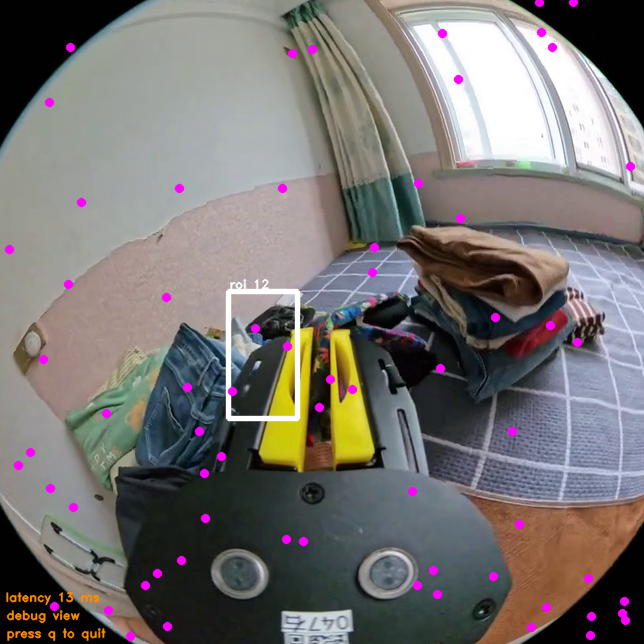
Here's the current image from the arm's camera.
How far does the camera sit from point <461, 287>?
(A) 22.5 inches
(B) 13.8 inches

(B) 13.8 inches

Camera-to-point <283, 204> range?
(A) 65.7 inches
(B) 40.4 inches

(B) 40.4 inches

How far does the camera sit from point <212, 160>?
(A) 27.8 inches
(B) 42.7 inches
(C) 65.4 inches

(A) 27.8 inches

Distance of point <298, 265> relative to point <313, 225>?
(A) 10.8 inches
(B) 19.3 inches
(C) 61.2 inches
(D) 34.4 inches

(A) 10.8 inches

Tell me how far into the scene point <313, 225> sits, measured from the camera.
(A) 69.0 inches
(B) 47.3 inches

(B) 47.3 inches

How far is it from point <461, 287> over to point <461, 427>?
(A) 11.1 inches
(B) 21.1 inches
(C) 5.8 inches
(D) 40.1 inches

(A) 11.1 inches

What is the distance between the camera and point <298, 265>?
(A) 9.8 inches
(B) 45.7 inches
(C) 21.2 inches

(B) 45.7 inches

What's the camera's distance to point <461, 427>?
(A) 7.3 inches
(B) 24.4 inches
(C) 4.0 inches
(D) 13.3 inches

(D) 13.3 inches

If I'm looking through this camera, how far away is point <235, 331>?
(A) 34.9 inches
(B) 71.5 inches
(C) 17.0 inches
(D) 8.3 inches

(C) 17.0 inches

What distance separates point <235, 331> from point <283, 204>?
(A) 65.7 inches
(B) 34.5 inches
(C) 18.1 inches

(B) 34.5 inches

